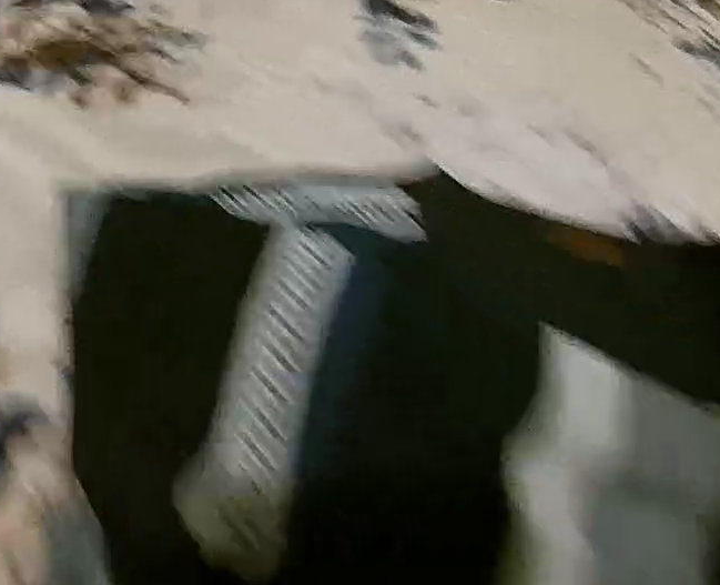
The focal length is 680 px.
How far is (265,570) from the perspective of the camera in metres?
0.220

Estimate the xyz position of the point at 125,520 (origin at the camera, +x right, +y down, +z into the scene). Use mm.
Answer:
(-82, 80, 218)

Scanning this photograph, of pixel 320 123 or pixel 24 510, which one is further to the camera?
pixel 320 123

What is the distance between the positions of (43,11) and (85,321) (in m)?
0.293

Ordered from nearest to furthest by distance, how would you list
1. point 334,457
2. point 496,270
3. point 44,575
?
point 44,575 → point 334,457 → point 496,270

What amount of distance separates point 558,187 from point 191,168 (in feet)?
0.682

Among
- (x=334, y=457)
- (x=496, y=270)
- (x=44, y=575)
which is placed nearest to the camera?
(x=44, y=575)

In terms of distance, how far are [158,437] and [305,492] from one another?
0.060 meters

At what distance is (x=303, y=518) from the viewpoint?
9.21 inches

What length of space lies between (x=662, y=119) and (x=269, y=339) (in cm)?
36.7

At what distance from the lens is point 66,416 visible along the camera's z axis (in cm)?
24.2

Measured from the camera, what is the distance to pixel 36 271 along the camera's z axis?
28.2 cm

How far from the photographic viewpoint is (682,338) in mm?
333

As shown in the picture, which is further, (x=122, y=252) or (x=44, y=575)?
(x=122, y=252)

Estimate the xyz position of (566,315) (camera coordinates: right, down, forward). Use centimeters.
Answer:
(10.1, 0.7, 32.2)

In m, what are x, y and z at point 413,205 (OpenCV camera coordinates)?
(0.028, -0.045, 0.346)

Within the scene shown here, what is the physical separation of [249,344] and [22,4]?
34.9 centimetres

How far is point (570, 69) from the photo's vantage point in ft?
1.565

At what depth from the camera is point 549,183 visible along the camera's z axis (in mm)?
388

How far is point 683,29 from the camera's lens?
59.3 cm

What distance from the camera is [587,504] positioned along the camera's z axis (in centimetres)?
26.5

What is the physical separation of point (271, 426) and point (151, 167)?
0.160 metres
